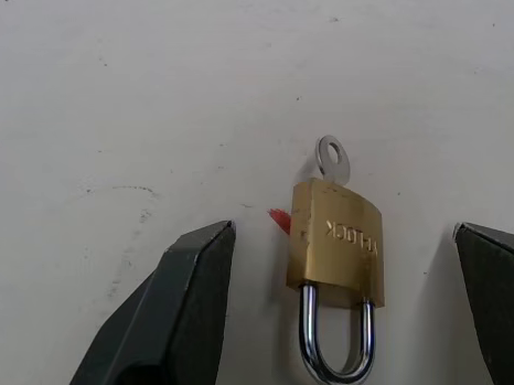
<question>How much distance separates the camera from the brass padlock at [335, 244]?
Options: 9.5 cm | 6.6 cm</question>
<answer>9.5 cm</answer>
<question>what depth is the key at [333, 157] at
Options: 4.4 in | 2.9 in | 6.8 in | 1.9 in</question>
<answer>4.4 in</answer>
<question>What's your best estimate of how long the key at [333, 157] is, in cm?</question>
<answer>1.4 cm</answer>
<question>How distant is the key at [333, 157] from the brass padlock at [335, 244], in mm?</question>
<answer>26 mm</answer>
